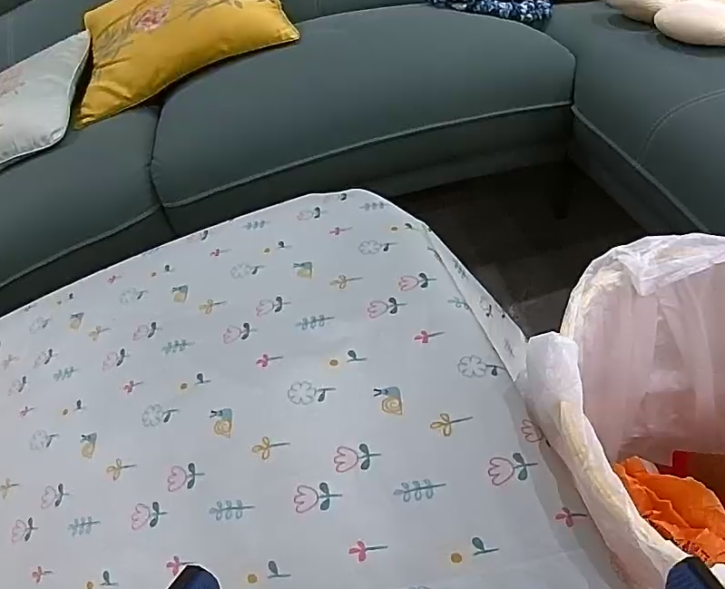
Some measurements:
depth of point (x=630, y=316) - 32.1 centimeters
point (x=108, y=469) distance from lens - 29.9 centimeters
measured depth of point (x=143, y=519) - 26.9 centimeters
